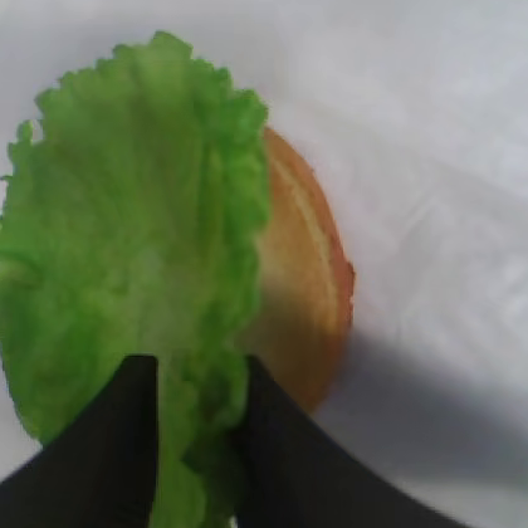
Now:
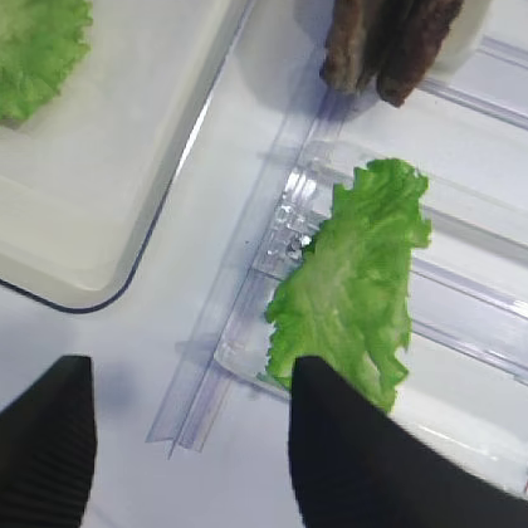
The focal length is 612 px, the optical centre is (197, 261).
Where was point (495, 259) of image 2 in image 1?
out of view
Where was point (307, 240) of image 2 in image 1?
out of view
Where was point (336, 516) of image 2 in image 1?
on the gripper
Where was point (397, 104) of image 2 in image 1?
out of view
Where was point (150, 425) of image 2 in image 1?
out of view
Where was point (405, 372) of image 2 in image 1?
out of view
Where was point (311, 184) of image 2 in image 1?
out of view
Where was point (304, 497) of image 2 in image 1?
on the gripper
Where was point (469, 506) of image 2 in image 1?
on the gripper
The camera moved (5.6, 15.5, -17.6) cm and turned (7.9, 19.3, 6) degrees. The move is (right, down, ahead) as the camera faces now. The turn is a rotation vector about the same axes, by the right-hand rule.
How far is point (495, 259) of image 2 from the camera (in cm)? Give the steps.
Same point in image 1: out of view, so can't triangulate
Depth ≈ 30.6 cm
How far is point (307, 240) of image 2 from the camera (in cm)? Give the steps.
Same point in image 1: out of view, so can't triangulate
Depth ≈ 31.4 cm
